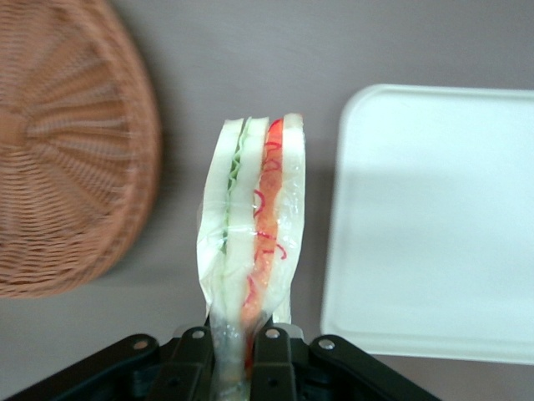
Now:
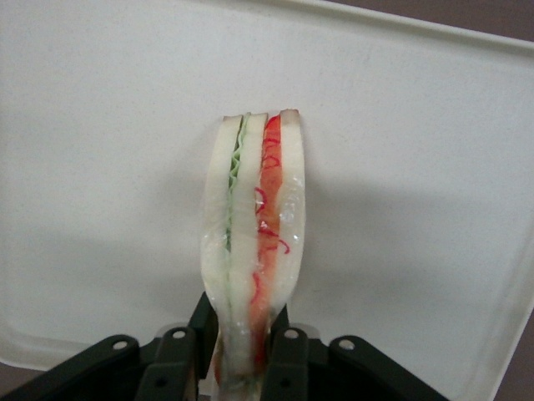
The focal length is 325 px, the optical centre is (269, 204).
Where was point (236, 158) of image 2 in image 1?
moved
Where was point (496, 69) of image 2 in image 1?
out of view
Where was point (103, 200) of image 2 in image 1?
[413, 234]
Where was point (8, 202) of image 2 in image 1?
[348, 242]
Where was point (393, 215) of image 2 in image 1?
out of view
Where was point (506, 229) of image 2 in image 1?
out of view
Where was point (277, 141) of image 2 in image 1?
moved
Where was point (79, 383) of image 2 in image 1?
on the gripper
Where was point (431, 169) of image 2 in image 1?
out of view
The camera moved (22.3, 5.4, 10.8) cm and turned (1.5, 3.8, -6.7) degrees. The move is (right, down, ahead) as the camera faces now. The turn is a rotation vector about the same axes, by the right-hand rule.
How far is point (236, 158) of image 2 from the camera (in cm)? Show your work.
Same point in image 1: it moved, so can't triangulate
Depth: about 15.7 cm
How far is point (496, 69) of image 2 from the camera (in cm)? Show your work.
Same point in image 1: out of view, so can't triangulate
Depth: about 18.8 cm
